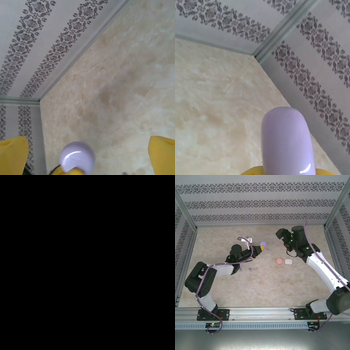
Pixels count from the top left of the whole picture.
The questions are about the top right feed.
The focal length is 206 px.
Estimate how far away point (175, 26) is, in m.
0.47
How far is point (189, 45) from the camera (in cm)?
47.3
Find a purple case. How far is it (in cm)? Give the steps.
Location: (286, 152)
Edges: (262, 166), (315, 160)
Size in pixels = sqrt((315 - 262)**2 + (166 - 160)**2) = 53 px
Real size ~ 2.0 cm
Distance from the camera = focal length * real size / size in pixels = 206 * 2.0 / 53 = 7.8 cm
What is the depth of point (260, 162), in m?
0.40
